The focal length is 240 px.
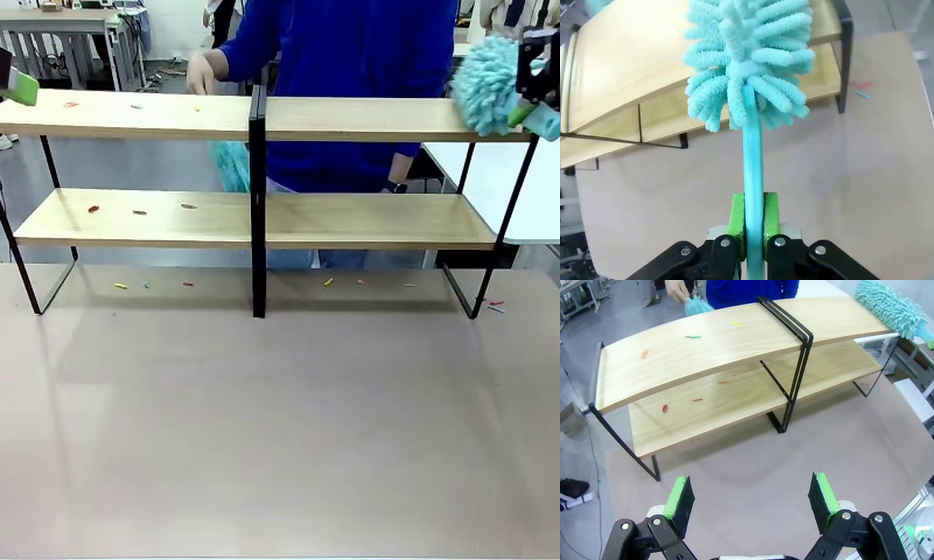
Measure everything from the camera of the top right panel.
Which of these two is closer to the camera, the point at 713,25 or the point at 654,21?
the point at 713,25

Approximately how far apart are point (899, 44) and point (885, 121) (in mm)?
192

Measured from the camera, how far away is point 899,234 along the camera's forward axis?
1.417 feet

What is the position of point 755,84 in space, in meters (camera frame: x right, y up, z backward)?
(0.004, 0.027, -0.116)

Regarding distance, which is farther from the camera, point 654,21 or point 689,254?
point 654,21

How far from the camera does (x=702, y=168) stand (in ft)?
2.00

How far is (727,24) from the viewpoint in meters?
0.10

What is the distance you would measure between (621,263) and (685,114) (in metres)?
0.65

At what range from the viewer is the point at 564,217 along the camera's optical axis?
7.311ft

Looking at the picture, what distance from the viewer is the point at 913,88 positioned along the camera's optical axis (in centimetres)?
44.1

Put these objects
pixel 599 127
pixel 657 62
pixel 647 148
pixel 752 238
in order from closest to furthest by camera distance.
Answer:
pixel 752 238 → pixel 657 62 → pixel 599 127 → pixel 647 148

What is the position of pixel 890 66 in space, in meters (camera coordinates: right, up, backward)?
(0.320, 0.166, -0.463)

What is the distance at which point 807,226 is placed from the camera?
1.668ft

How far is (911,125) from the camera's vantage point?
0.44m

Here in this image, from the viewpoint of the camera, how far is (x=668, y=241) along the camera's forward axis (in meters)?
0.64

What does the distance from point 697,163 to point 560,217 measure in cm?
286.2

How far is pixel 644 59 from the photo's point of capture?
259 millimetres

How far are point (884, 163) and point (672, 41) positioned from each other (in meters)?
0.46

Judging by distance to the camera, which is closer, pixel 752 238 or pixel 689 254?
pixel 689 254

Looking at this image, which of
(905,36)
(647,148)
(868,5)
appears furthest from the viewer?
(868,5)

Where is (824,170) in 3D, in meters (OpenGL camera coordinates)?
(0.166, -0.066, -0.505)

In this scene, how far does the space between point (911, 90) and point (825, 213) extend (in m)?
0.34

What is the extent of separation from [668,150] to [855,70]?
518 mm
